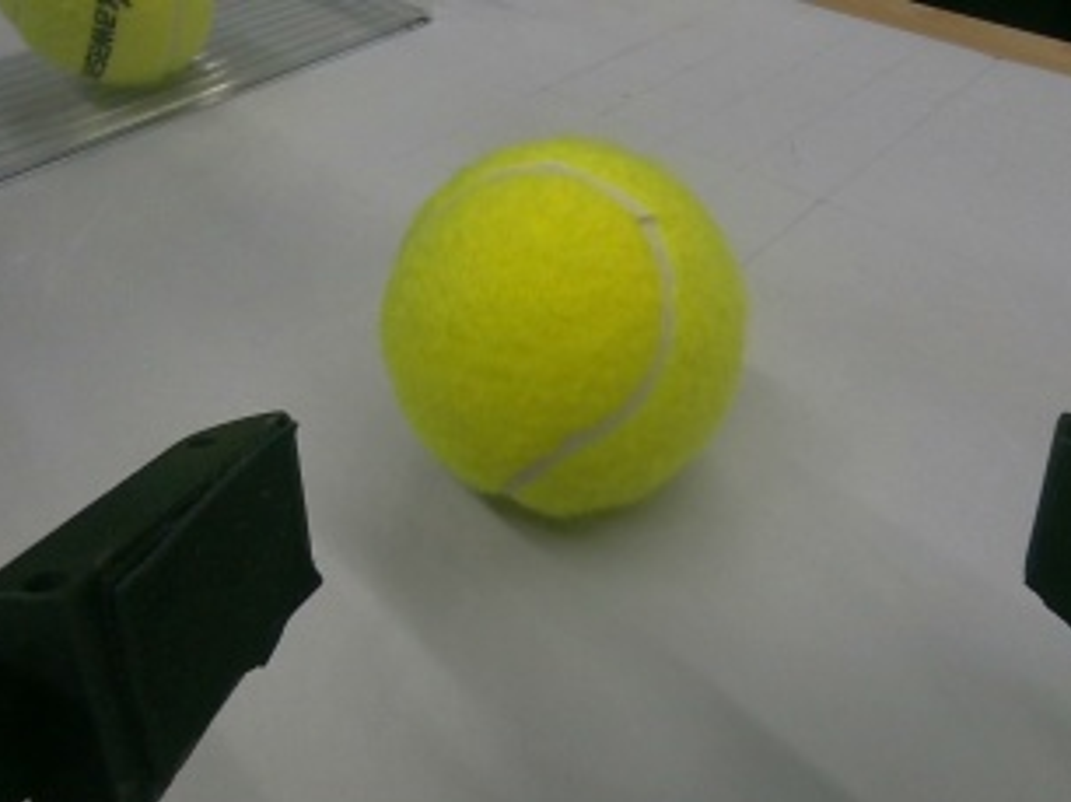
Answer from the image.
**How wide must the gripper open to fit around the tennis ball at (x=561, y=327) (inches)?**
2.5 inches

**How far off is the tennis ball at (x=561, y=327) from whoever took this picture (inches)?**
4.4 inches

